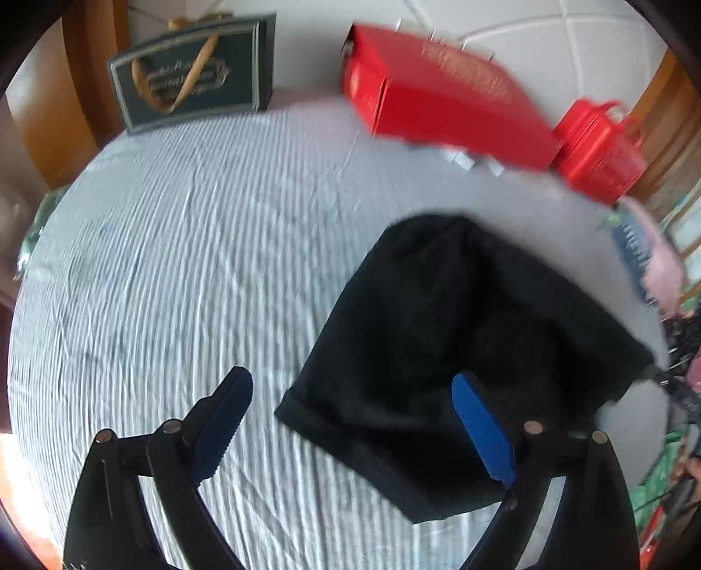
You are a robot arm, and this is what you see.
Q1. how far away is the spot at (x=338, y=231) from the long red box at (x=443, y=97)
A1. approx 22.5cm

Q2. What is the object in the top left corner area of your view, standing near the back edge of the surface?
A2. It is a dark green box or gift bag with a tan handle.

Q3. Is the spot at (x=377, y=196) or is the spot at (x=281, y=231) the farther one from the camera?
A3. The spot at (x=377, y=196) is more distant.

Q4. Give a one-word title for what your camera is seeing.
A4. Laundry

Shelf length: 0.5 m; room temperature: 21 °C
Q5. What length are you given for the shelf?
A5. 0.5 m

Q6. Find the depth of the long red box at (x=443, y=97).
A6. 25.7cm, roughly.

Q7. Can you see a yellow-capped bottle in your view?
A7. No, there isn't one.

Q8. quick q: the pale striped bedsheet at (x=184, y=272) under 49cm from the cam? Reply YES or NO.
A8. YES.

